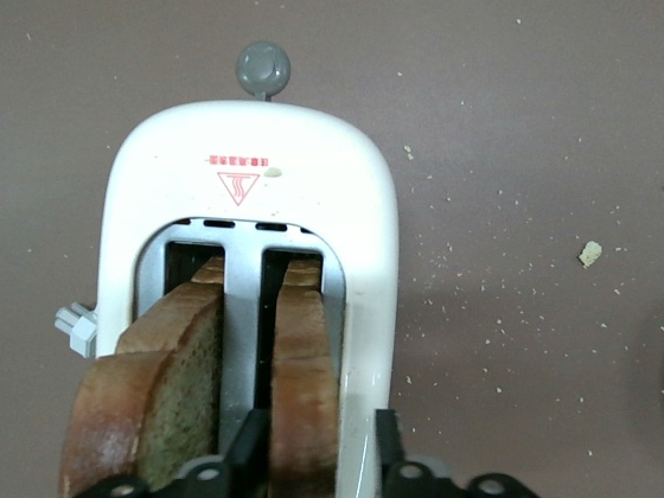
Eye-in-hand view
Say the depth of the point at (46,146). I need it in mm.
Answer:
358 mm
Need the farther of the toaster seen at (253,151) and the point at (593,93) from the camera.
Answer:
the point at (593,93)
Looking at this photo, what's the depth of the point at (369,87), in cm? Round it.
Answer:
34 cm
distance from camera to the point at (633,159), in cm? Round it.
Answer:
33 cm
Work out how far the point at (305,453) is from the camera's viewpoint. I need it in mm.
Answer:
115 mm
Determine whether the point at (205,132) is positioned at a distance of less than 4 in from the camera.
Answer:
no
